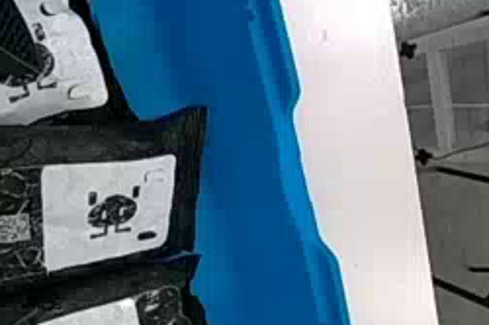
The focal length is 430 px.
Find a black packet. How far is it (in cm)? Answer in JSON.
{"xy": [42, 204], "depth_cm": 18.5}
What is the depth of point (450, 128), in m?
1.033
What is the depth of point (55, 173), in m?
0.183
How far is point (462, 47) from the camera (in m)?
1.681
